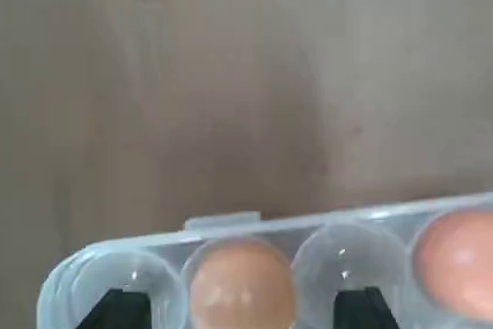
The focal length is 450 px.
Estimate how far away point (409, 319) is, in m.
0.19
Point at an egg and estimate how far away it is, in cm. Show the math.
Location: (480, 264)
Opposite edges: (476, 318), (488, 212)
Apparent span = sqrt((488 - 476)**2 + (318 - 212)**2) = 107 px
Physical span ~ 3.9 cm
Distance = focal length * physical span / apparent span = 450 * 3.9 / 107 = 16.4 cm
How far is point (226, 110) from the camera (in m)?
0.21
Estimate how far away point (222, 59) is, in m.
0.20
